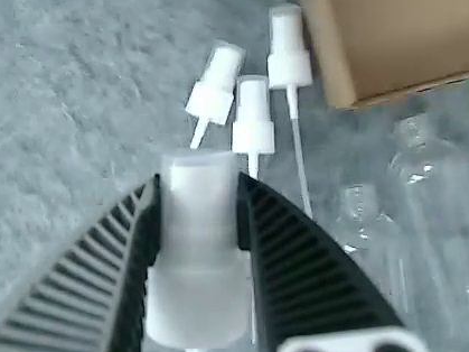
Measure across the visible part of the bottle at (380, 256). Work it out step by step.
Real size ~ 7.3 cm
Endpoints: (342, 192), (411, 307)
Size in pixels = sqrt((411 - 342)**2 + (307 - 192)**2) = 134 px
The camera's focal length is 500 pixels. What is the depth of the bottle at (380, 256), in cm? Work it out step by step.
Depth = focal length * real size / size in pixels = 500 * 7.3 / 134 = 27.2 cm
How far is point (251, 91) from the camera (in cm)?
26.6
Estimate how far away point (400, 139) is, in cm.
27.5
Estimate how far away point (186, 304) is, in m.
0.13
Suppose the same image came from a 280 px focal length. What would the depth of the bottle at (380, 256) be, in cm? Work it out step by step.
Depth = focal length * real size / size in pixels = 280 * 7.3 / 134 = 15.3 cm
